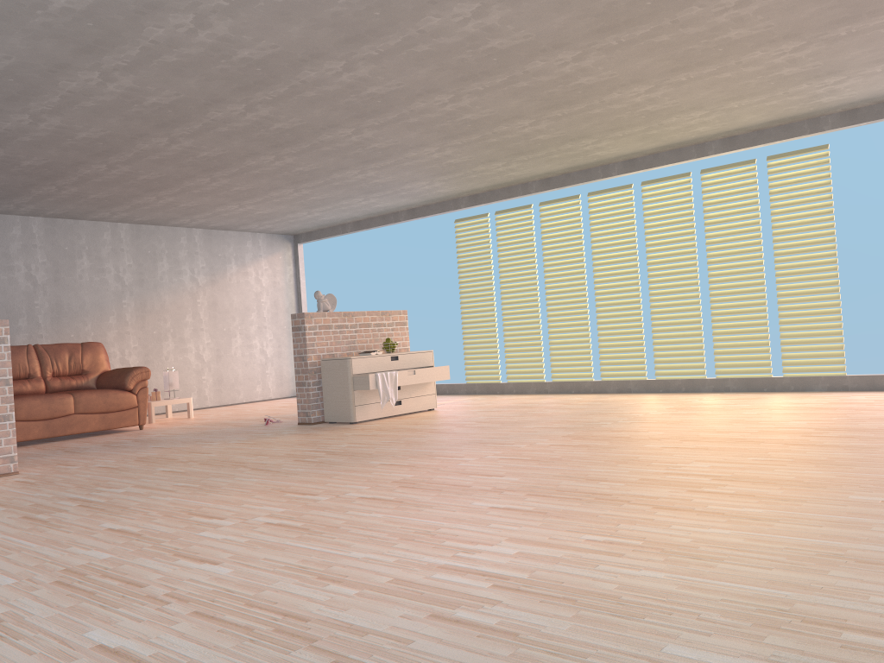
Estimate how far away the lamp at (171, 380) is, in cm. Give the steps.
Opposite edges: (170, 367), (172, 398)
Actual size ≈ 35.9 cm
Size in the image = √((172 − 170)² + (398 − 367)²) = 31 px
Focal length ≈ 770 px
Depth = focal length × actual size / size in the image = 770 × 35.9 / 31 = 891.7 cm
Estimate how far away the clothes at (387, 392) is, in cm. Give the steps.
Opposite edges: (388, 371), (391, 405)
Actual size ≈ 31.8 cm
Size in the image = √((391 − 388)² + (405 − 371)²) = 34 px
Depth = focal length × actual size / size in the image = 770 × 31.8 / 34 = 720.2 cm
